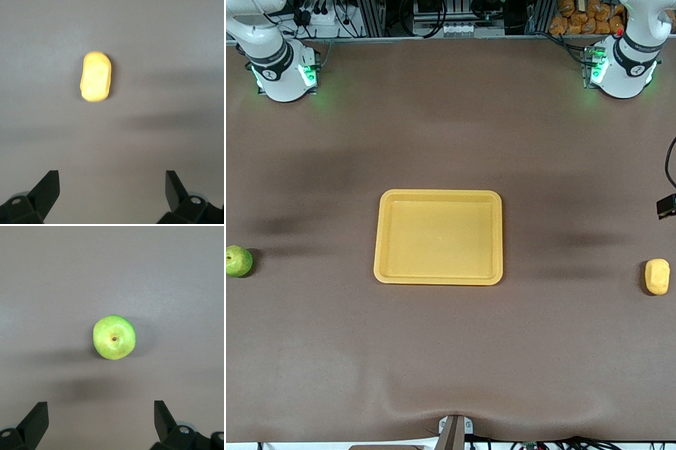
The gap between the jaw tips and the potato @ (95, 77) is about 203 millimetres.
